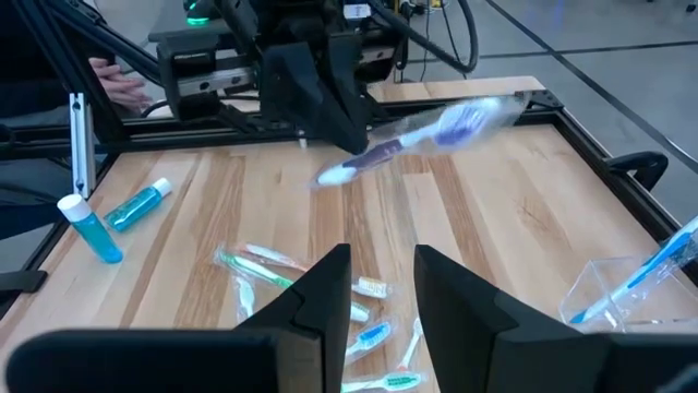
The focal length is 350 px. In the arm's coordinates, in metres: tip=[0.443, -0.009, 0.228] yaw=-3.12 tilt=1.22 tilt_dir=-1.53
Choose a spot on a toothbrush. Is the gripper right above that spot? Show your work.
Toothbrush: at (406, 359)
Going straight down, the gripper lands: below the image
Offset right in the image: about 0.030 m
Offset up in the image: about 0.074 m
Image right, in the arm's axes = (cos(yaw), sin(yaw)) = (cos(-3.12), sin(-3.12)) = (-1.000, -0.022)
Image up, in the arm's axes = (-sin(yaw), cos(yaw)) = (0.022, -1.000)
Move = offset right * image right + offset up * image up = 0.030 * (-1.000, -0.022) + 0.074 * (0.022, -1.000) = (-0.028, -0.075) m
Target = tip + move = (0.443, -0.009) + (-0.028, -0.075) = (0.415, -0.084) m
Length of the move = sqrt((-0.028)^2 + (-0.075)^2) = 0.080 m
Lined up (within 0.02 m)? 0.080 >= 0.02, so no
